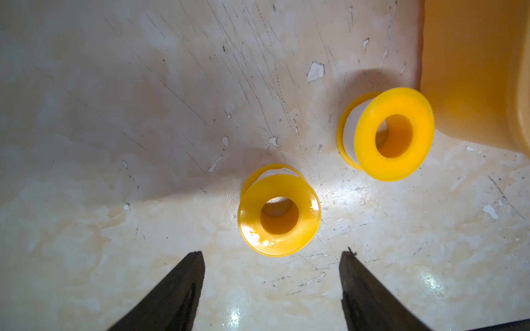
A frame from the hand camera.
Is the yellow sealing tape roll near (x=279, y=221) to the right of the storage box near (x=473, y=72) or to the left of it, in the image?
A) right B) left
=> B) left
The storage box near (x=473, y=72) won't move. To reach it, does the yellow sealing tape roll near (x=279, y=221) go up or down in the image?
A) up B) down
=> A) up
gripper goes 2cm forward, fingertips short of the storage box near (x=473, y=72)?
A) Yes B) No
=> A) Yes
